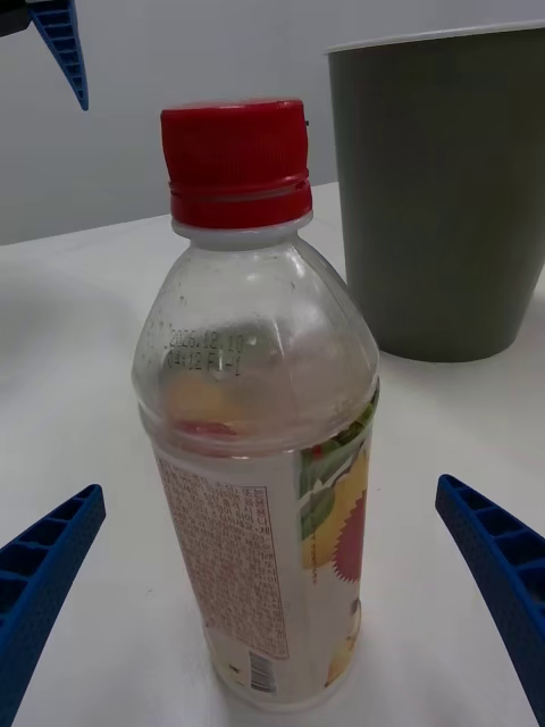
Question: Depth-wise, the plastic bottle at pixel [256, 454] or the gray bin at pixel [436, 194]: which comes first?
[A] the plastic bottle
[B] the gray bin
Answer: [A] the plastic bottle

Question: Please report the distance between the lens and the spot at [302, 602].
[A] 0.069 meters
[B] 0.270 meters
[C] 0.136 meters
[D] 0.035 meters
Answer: [C] 0.136 meters

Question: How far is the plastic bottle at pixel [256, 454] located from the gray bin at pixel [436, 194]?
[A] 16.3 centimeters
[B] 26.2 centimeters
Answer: [B] 26.2 centimeters

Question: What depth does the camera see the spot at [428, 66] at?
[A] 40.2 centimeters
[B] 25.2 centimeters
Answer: [B] 25.2 centimeters

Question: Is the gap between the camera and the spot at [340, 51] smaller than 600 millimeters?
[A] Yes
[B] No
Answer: [A] Yes

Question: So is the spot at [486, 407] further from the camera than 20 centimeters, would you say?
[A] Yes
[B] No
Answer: [A] Yes

